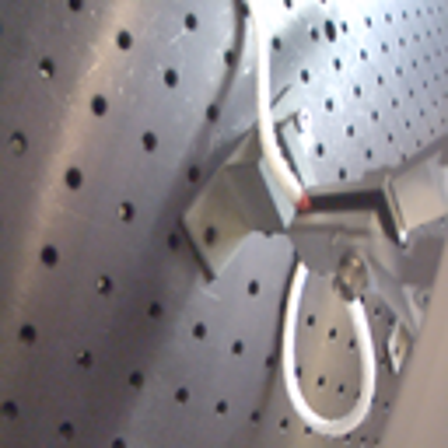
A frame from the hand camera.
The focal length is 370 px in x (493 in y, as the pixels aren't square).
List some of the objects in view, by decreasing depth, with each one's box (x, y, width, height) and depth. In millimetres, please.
1. metal bracket: [385, 322, 25, 52]; 275 mm
2. metal bracket: [182, 133, 112, 143]; 170 mm
3. white cable: [248, 0, 60, 206]; 139 mm

